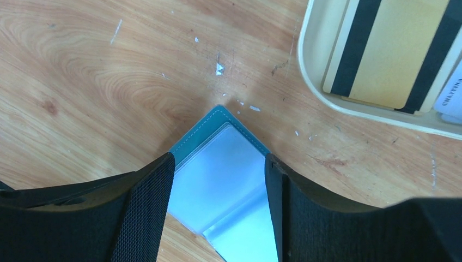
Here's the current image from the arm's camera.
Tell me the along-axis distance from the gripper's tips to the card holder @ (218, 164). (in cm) About 1.2 centimeters.
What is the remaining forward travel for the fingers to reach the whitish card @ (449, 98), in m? About 0.031 meters.
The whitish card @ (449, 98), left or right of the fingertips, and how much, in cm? 14.8 centimeters to the right.
